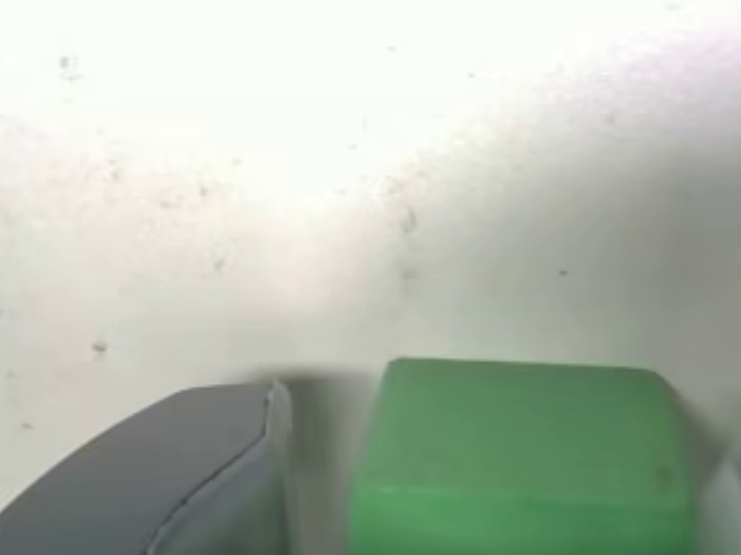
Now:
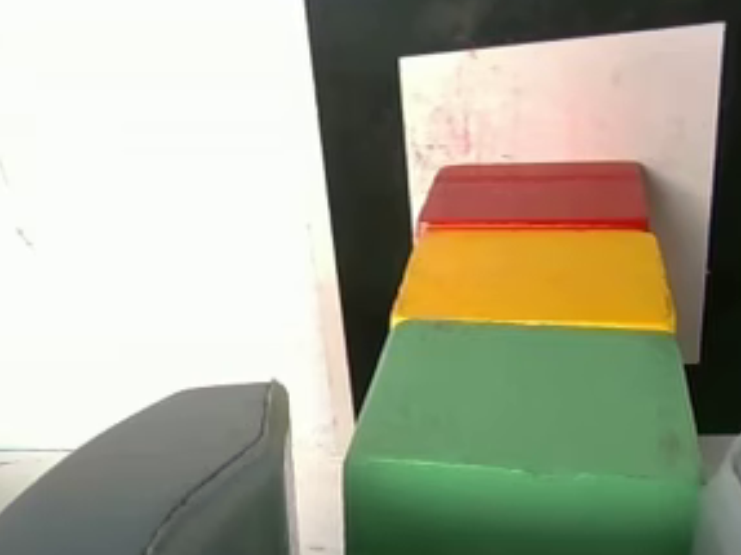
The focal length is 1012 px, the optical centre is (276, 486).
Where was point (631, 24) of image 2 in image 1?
out of view
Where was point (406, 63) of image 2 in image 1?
out of view
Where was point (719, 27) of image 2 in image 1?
out of view
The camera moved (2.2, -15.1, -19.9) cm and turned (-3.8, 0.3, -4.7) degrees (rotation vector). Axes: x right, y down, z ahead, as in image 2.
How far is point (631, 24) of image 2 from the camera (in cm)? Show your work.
Match in image 1: out of view, so can't triangulate
Depth by eye ≈ 19.0 cm
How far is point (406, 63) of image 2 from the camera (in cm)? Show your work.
Match in image 1: out of view, so can't triangulate
Depth by eye ≈ 20.4 cm
